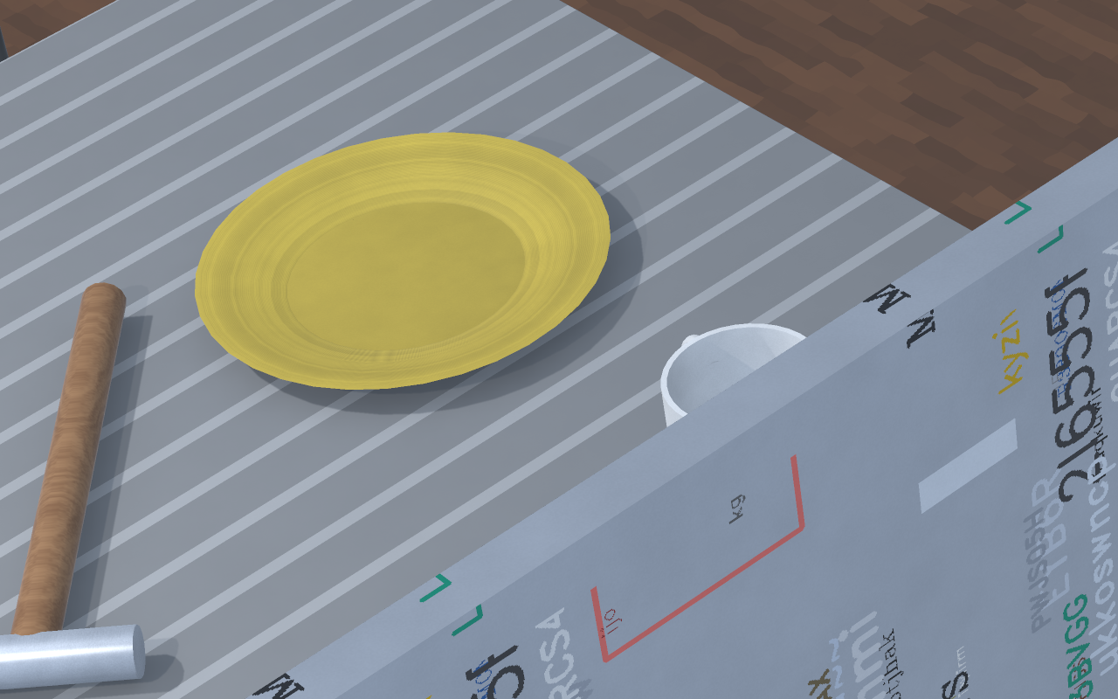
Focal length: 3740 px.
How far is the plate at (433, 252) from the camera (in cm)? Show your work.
Real size ≈ 23.2 cm
Endpoints: (199, 311), (605, 210)
Size in pixels = √((605 − 199)² + (311 − 210)²) = 418 px
Distance = focal length × real size ÷ size in pixels = 3740 × 23.2 ÷ 418 = 207.6 cm
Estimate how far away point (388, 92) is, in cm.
223.3
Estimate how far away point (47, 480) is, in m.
1.951
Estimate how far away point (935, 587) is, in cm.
126.0
